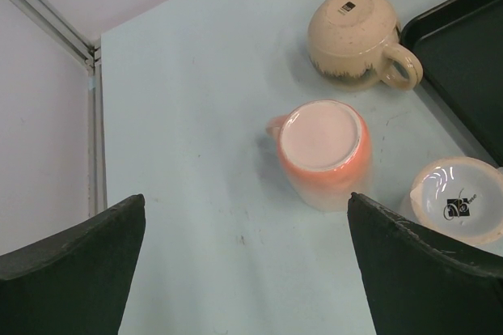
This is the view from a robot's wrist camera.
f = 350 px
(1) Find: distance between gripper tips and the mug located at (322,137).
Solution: About 6.8 inches.
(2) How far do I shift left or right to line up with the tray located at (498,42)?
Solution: Right: 11.0 inches.
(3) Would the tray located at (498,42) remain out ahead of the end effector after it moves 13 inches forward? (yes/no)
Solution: No.
